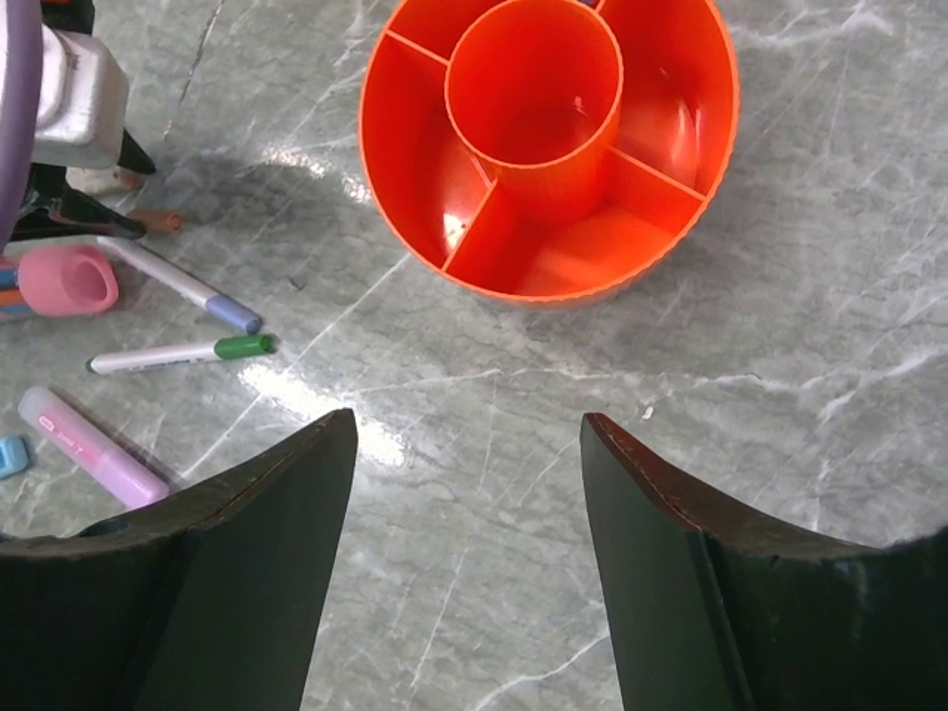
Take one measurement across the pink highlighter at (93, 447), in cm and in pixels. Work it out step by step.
Physical size ≈ 2.3 cm
Endpoints: (78, 466), (103, 435)
Apparent size = √((103 − 78)² + (466 − 435)²) = 40 px
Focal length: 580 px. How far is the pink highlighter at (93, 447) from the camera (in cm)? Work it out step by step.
Distance from the camera = focal length × physical size ÷ apparent size = 580 × 2.3 ÷ 40 = 33.4 cm
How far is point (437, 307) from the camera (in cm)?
33.0
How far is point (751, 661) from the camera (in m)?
0.057
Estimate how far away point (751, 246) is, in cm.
30.0
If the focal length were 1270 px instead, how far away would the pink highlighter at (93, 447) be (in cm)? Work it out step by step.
Distance from the camera = focal length × physical size ÷ apparent size = 1270 × 2.3 ÷ 40 = 73.0 cm
